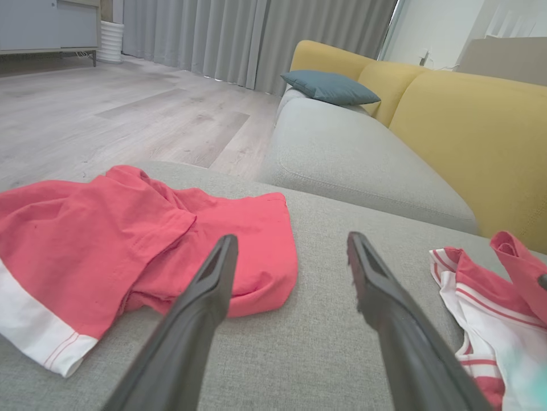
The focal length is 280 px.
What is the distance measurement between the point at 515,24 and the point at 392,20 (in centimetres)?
198.8

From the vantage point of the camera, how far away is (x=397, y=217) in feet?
1.518

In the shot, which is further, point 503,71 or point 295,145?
point 503,71

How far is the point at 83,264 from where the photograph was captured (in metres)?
0.202

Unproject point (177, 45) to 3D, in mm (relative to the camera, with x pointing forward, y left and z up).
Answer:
(3422, 1136, 1894)

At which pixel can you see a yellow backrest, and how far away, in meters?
[525, 160], 0.623 meters

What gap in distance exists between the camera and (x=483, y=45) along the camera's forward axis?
1.382 meters

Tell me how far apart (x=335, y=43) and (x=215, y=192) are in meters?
3.547

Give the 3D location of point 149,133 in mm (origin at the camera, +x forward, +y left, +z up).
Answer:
(1517, 652, 376)

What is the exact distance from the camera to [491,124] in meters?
0.769

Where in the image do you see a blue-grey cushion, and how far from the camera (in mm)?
(330, 87), 1623 mm

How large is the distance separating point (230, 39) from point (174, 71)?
759 mm

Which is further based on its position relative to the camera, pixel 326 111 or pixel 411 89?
pixel 411 89

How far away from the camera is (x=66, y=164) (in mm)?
1084

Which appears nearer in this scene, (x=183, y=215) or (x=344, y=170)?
(x=183, y=215)

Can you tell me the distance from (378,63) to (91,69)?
94.18 inches

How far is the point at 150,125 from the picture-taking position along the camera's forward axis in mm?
1624

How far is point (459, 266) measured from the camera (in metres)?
0.277

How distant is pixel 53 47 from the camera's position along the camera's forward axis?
2.078 meters
